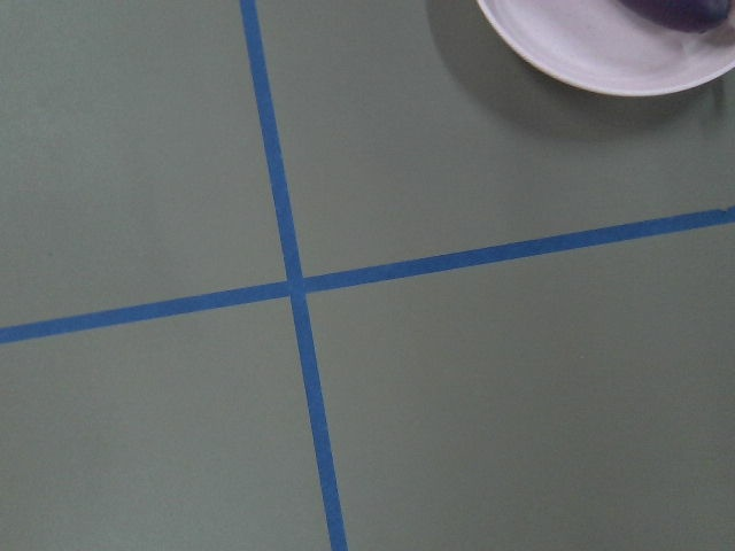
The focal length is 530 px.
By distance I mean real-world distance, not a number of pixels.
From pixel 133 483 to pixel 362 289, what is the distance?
7.44 inches

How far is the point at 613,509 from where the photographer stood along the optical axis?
0.327 metres

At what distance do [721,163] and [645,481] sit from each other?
0.202m

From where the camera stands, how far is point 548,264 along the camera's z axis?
330 millimetres

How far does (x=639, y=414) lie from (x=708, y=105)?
0.197m

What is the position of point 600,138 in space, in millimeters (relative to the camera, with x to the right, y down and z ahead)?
(144, -87, 331)

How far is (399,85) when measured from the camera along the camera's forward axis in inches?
13.17

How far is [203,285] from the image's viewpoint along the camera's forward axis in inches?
13.23

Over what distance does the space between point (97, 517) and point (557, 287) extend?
0.323 meters

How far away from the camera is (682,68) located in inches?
12.52

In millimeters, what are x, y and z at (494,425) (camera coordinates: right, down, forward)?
(78, 91, 330)

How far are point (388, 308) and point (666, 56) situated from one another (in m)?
0.229

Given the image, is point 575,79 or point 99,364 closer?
point 575,79

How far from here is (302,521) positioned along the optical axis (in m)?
0.332

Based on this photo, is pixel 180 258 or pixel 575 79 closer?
pixel 575 79

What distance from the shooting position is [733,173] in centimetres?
32.8

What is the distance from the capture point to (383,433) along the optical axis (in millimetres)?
332

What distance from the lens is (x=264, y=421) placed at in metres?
0.334

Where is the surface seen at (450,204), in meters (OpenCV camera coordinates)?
(0.052, -0.046, 0.333)

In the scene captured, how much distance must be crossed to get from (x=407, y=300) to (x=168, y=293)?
0.494 ft
